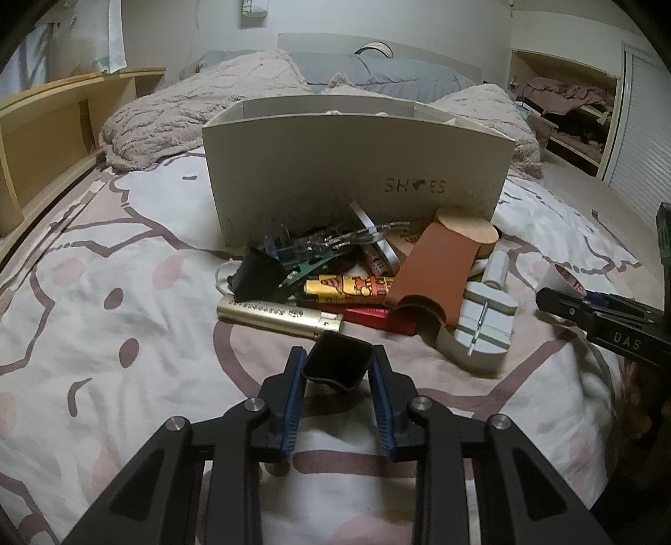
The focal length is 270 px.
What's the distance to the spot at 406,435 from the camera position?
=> 0.065 meters
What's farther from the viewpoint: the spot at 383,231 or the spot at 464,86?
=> the spot at 464,86
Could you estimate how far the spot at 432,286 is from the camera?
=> 0.154 meters
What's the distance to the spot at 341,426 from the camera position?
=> 0.111 meters
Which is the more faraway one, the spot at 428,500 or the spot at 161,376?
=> the spot at 161,376
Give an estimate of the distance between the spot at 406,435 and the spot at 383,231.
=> 0.141 meters
